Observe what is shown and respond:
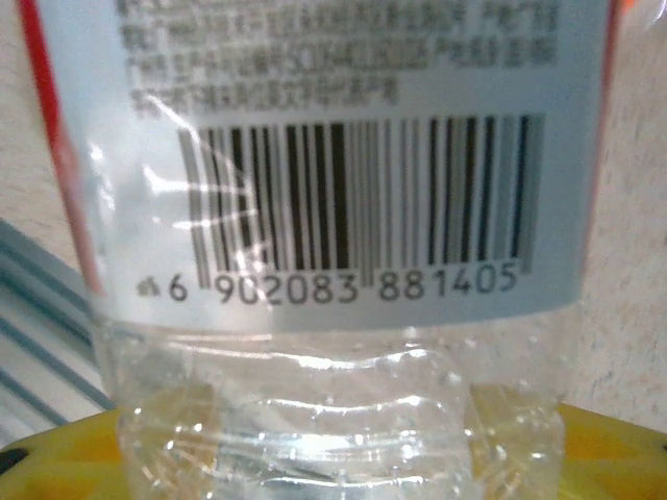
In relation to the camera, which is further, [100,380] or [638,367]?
[100,380]

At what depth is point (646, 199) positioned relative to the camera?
0.17 metres

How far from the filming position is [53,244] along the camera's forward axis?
23.6 cm

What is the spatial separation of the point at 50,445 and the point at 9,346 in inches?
9.42

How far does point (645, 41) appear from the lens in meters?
0.17

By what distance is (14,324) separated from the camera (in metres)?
0.24

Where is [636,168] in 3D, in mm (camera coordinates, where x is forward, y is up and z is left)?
(172, 37, -128)

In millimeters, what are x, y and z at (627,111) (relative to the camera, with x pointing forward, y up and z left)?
(171, 60, -124)

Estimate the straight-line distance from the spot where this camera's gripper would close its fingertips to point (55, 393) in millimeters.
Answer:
229

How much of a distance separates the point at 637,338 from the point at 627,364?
0.01 m

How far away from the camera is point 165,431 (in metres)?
0.07

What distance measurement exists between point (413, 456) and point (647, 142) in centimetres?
18.5

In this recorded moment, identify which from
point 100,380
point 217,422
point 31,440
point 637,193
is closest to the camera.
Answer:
point 31,440

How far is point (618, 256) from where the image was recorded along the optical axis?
17.4 cm

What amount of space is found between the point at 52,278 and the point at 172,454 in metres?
0.22

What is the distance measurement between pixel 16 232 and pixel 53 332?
0.06 meters

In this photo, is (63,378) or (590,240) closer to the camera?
(590,240)

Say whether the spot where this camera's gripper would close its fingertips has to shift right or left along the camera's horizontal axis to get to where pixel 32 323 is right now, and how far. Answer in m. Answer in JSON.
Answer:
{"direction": "left", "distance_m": 0.182}

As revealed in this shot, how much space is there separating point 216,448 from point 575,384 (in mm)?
162

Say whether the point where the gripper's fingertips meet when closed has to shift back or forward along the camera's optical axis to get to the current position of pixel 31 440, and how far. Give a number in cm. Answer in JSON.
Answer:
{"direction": "back", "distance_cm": 2.7}

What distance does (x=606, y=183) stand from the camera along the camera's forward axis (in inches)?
6.87

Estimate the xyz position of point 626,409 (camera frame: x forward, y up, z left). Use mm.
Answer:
(177, -68, -128)

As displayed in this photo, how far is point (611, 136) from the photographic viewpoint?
0.17 meters

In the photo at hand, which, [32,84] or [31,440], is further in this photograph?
[32,84]

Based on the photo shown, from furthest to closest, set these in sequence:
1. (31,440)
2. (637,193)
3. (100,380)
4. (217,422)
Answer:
(100,380)
(637,193)
(217,422)
(31,440)

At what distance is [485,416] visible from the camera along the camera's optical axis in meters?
0.08

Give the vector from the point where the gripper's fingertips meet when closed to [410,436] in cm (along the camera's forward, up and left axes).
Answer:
(12.1, -6.2, -3.8)
